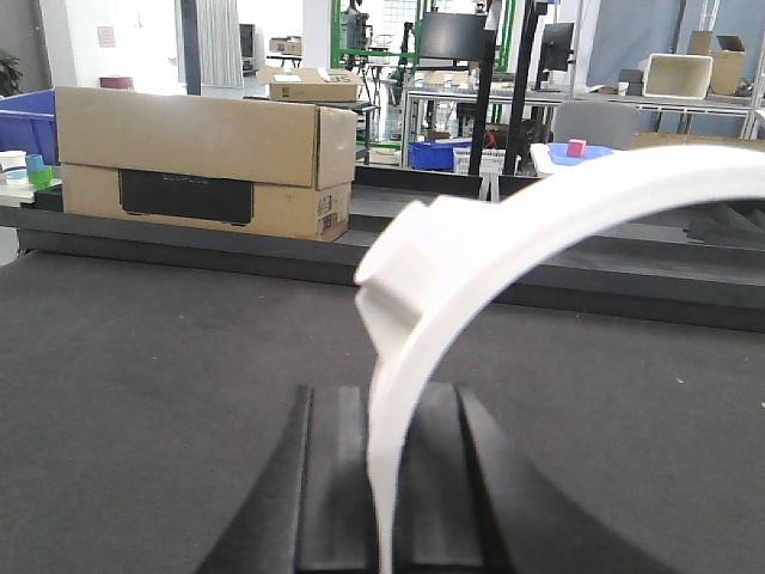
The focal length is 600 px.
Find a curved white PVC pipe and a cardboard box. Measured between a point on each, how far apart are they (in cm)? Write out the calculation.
Curved white PVC pipe: at (447, 256), depth ≈ 8.8 cm
Cardboard box: at (248, 166), depth ≈ 97.6 cm
Difference across the image ≈ 28.2 cm
Depth difference = 97.6 - 8.8 = 88.8 cm
Straight-line distance = √(difference across the image² + depth difference²) = √(28.2² + 88.8²) = 93.2 cm
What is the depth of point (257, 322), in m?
0.868
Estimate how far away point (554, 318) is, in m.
0.915
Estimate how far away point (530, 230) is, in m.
0.083
